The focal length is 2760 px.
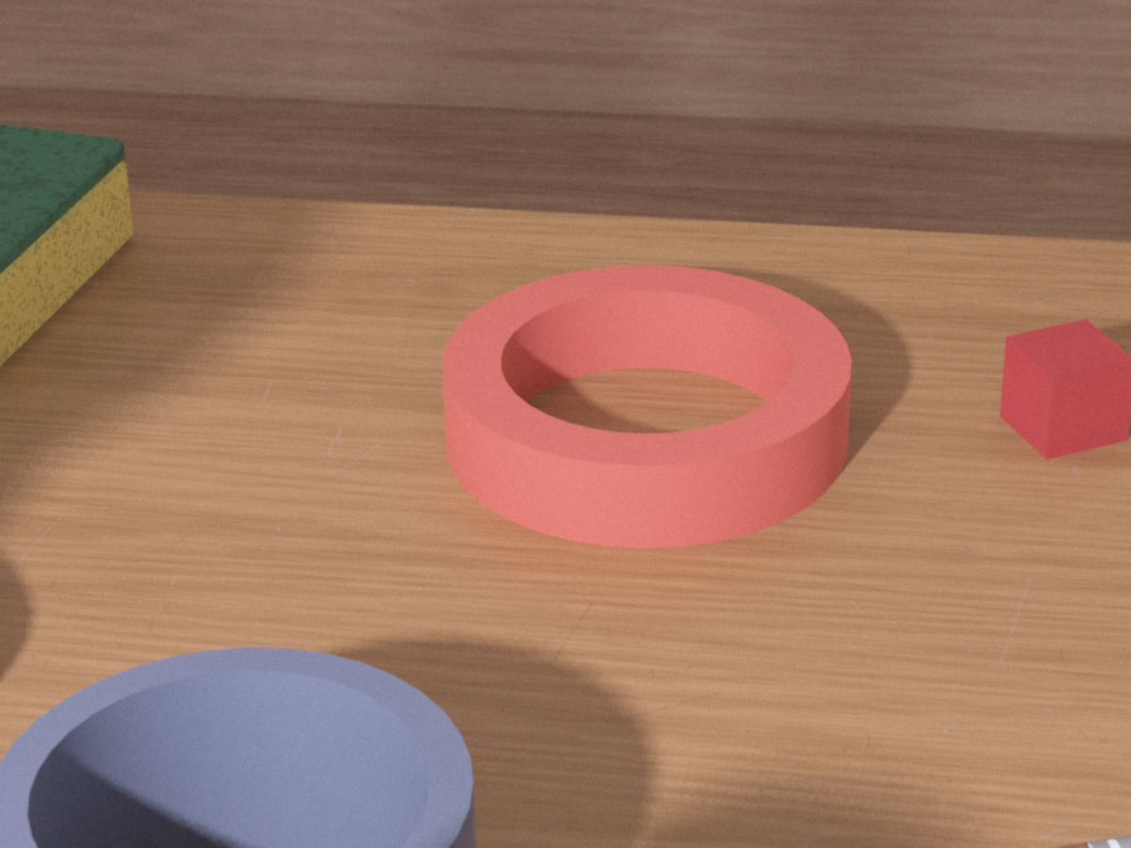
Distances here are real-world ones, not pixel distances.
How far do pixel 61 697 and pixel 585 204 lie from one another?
2.334 meters

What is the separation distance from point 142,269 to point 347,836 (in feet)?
0.951

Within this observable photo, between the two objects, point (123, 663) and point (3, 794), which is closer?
point (3, 794)

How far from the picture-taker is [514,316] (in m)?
0.739

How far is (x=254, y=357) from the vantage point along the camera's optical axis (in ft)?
2.529

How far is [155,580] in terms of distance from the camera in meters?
0.675

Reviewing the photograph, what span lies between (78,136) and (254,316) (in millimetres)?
84

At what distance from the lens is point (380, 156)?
10.027 ft

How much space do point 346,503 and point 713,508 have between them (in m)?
0.095

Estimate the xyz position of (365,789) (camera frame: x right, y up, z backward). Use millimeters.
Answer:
(-41, -74, -562)

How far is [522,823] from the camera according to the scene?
0.592m

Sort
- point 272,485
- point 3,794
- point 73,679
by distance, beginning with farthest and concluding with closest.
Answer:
point 272,485 > point 73,679 > point 3,794

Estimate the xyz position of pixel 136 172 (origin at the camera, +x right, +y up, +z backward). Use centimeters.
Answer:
(-47.1, 27.6, -302.9)

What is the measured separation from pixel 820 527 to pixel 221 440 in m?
0.162

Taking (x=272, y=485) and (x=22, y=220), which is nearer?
(x=272, y=485)

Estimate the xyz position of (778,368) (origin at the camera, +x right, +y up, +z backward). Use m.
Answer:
(0.057, 0.015, -0.734)

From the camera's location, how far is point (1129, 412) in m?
0.721

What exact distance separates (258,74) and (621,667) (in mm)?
2613

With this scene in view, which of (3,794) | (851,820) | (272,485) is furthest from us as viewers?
(272,485)

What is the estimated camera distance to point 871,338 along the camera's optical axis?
0.775 meters

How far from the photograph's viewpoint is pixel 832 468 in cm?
70.6

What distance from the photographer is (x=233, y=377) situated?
76.1cm

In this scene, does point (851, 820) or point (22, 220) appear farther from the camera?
point (22, 220)
